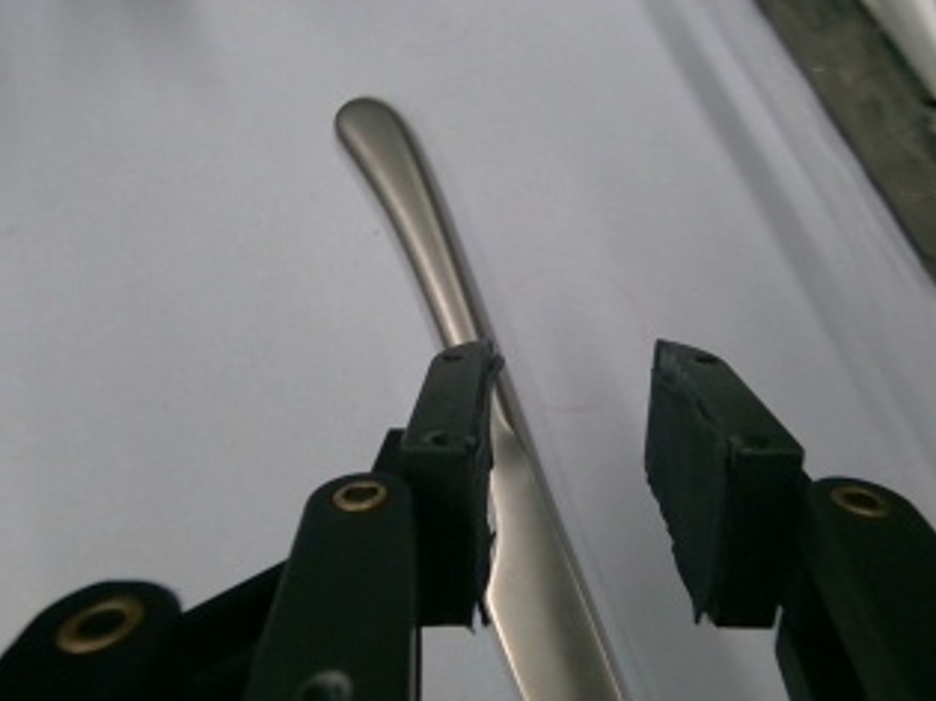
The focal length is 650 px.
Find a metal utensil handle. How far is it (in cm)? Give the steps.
Location: (375, 135)
Endpoints: (397, 230), (440, 209)
Apparent size = √((440 − 397)² + (230 − 209)²) = 48 px
Physical size ≈ 1.3 cm
Distance from the camera = focal length × physical size ÷ apparent size = 650 × 1.3 ÷ 48 = 17.6 cm
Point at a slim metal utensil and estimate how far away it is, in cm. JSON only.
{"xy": [536, 595], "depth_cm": 14.4}
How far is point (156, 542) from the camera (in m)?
0.154
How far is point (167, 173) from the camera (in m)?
0.187
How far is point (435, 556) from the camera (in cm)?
7.0
